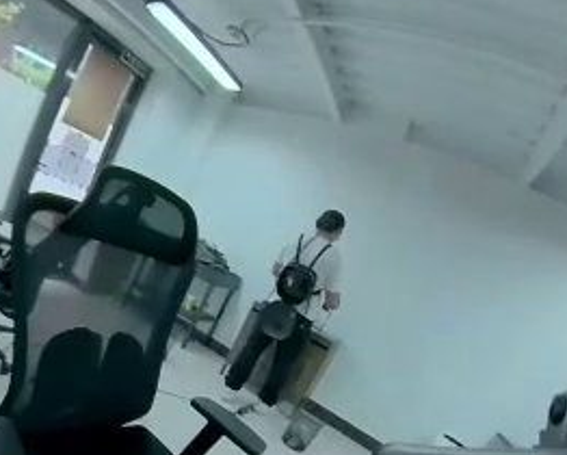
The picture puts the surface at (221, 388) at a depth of 7.7 ft.
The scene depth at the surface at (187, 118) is 12.7 ft.
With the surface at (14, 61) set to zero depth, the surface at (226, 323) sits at 3.6 ft.
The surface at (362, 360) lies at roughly 9.3 ft from the camera.
